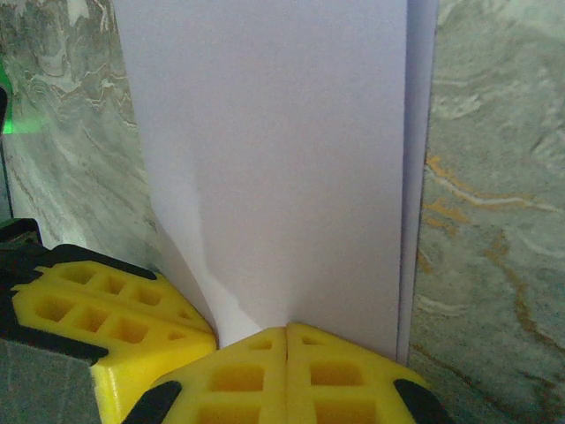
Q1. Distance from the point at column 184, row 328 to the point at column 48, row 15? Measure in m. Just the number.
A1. 0.161

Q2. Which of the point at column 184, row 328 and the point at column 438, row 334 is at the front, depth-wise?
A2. point at column 438, row 334

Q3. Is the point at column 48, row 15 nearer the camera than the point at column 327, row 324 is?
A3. no

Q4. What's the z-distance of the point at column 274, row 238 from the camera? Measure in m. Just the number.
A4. 0.090

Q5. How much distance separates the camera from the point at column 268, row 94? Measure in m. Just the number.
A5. 0.080

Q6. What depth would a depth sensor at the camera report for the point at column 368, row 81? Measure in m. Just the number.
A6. 0.063

